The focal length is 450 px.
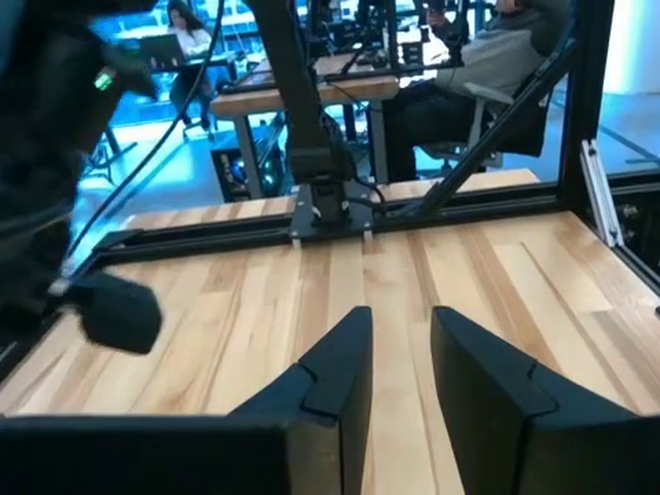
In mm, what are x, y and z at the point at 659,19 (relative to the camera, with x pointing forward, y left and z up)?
(3311, -2599, 1802)

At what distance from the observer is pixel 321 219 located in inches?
26.66

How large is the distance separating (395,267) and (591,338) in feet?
0.814

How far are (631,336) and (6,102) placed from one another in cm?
50.2

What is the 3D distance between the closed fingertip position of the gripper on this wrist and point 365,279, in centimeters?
46.4

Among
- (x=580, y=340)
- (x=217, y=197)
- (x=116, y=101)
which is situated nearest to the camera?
(x=116, y=101)

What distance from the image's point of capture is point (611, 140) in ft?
9.738

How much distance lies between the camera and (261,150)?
2383mm

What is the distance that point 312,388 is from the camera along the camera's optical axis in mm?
66

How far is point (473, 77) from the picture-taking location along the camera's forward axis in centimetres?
193.0

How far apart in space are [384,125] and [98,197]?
248.2 cm

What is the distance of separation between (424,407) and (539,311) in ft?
0.591

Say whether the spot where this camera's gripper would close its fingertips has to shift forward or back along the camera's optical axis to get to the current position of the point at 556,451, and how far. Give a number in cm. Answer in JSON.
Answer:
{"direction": "back", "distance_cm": 5.9}

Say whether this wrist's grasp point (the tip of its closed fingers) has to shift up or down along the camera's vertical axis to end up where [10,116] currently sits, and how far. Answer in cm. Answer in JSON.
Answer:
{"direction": "up", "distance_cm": 7.4}

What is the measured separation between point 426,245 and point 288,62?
29.9 cm

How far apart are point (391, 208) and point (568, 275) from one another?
280 millimetres

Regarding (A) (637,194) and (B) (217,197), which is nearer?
(A) (637,194)

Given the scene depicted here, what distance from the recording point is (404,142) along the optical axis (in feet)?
7.172

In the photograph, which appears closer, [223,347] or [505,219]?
[223,347]

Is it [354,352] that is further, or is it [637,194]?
[637,194]

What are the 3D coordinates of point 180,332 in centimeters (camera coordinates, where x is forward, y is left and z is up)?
(53.6, 17.5, -10.0)

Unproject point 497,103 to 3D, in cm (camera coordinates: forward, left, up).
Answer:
(197.9, -76.2, 65.6)

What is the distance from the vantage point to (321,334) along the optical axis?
1.618 ft

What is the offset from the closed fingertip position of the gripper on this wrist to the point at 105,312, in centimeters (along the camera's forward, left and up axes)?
(11.7, 12.8, -1.2)

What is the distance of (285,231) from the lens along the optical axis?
2.260 feet

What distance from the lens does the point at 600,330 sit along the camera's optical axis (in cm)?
42.5

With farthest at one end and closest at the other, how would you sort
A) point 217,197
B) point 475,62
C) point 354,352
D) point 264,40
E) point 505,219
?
point 217,197
point 475,62
point 505,219
point 264,40
point 354,352
